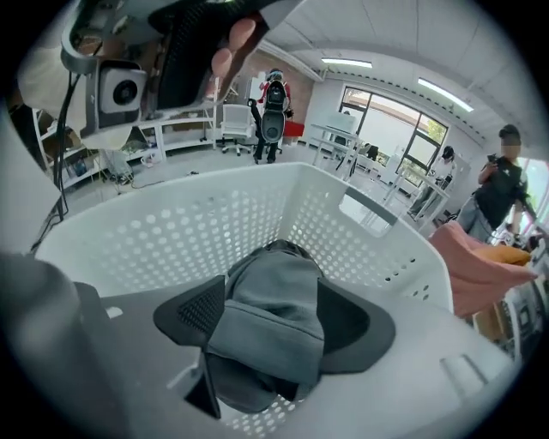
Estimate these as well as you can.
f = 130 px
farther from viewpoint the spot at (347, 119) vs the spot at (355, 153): spot at (355, 153)
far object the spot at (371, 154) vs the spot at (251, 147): spot at (371, 154)
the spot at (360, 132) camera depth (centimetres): 344
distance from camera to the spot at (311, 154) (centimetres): 338
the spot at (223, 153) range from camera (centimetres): 217
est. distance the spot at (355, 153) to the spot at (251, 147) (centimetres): 213
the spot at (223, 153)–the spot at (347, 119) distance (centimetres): 209
